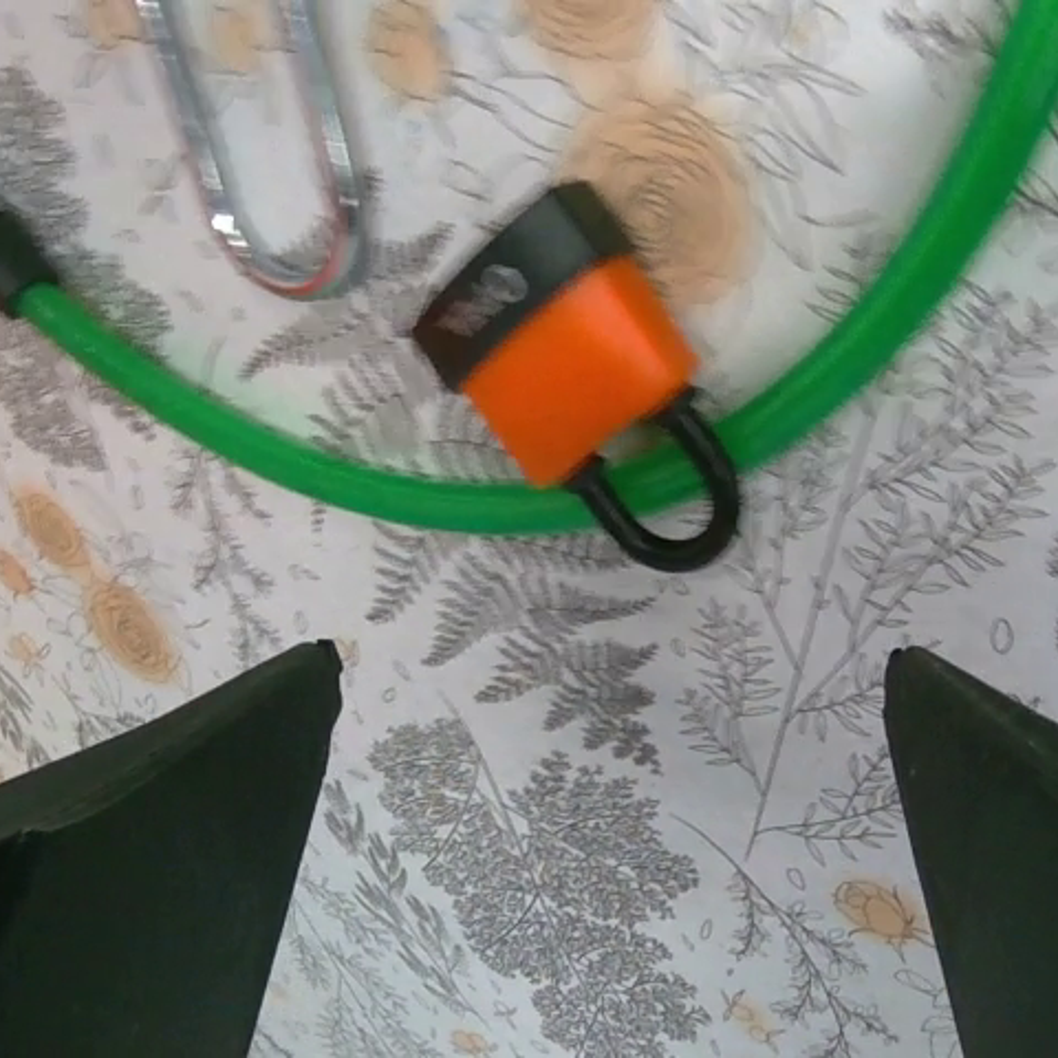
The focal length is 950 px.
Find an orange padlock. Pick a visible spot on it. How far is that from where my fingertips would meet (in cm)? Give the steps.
Where the fingertips would meet: at (612, 658), depth: about 14.9 cm
Orange padlock: at (547, 331), depth: about 17.0 cm
Ahead = object depth - fingertip depth = 17.0 - 14.9 = 2.1 cm
Right of the fingertips: about -1.2 cm
Down from the fingertips: about -5.6 cm
Distance = sqrt(ahead^2 + right^2 + down^2) = sqrt(2.1^2 + (-1.2)^2 + (-5.6)^2) = 6.1 cm
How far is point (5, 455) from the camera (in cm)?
29.7
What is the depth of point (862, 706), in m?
0.208
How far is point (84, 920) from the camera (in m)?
0.079
